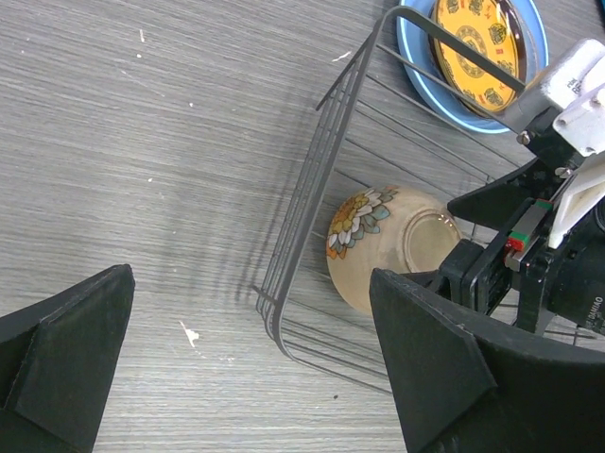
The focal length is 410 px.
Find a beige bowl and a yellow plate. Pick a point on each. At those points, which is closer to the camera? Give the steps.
Beige bowl: at (394, 233), depth ≈ 29.6 cm
Yellow plate: at (481, 21), depth ≈ 43.6 cm
Compare the depths: 29.6 < 43.6
Closer: beige bowl
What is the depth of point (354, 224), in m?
0.317
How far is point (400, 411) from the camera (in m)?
0.120
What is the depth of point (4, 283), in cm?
28.5
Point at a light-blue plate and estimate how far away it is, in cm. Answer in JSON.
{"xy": [447, 106], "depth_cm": 39.9}
